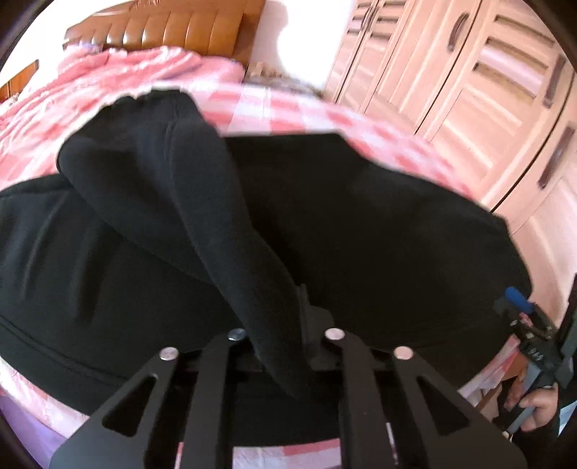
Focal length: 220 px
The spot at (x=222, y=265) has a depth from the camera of 9.4 cm.
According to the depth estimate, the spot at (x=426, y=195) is 24.2 cm from the camera.
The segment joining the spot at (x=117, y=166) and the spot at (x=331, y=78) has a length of 163.5 cm.
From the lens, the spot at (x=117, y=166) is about 14.2 cm away.
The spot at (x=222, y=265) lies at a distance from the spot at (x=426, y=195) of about 26.2 cm.
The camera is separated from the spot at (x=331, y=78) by 127.9 cm.
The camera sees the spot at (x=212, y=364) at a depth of 6.4 cm.
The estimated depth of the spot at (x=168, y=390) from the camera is 4.9 cm.
